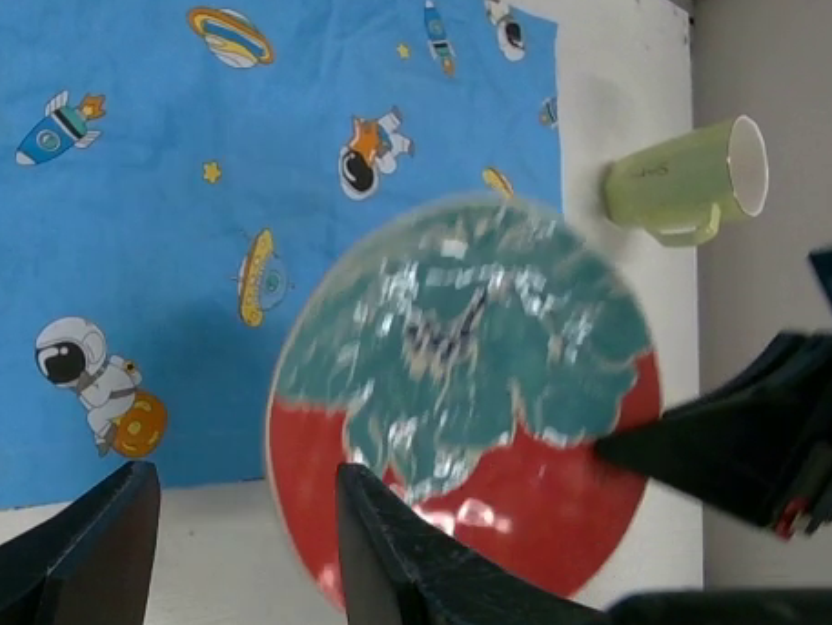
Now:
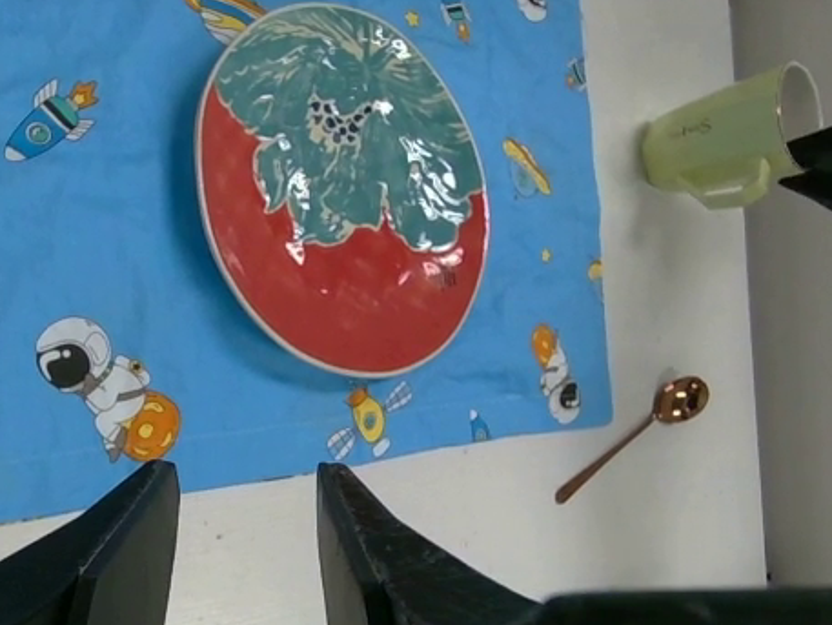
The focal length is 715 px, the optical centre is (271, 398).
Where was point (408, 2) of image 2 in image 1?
[399, 36]
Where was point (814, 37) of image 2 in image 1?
[764, 93]
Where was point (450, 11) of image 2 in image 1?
[436, 47]
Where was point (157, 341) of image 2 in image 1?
[151, 343]
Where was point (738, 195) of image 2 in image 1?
[691, 235]
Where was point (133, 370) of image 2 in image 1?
[127, 370]
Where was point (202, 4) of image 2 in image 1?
[207, 29]
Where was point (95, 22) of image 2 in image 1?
[106, 38]
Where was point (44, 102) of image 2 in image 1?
[55, 112]
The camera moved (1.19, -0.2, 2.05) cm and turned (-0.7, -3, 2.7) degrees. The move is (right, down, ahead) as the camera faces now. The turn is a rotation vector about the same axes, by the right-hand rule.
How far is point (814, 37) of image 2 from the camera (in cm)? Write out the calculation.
Match in image 1: (764, 93)
Lens distortion: small
With the camera's turn undone = (764, 93) rotated by (0.7, 3, -2.7) degrees = (808, 46)
Shift in y = 46 - 37 = 9 px, too small to triangulate
Estimated depth ≈ 71.8 cm
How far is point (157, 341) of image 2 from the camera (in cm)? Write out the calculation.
Match in image 1: (151, 343)
Lens distortion: small
With the camera's turn undone = (151, 343) rotated by (0.7, 3, -2.7) degrees = (186, 339)
Shift in x = 186 - 157 = 29 px
Pixels from centre = 186 - 271 = -85 px
Depth = (focal length * move right - pixels from centre * move ahead) / shift = (715 * 1.19 - (-85) * 2.05) / 29 = (850.85 - (-174.25)) / 29 = 1025.1 / 29 = 35.3 cm
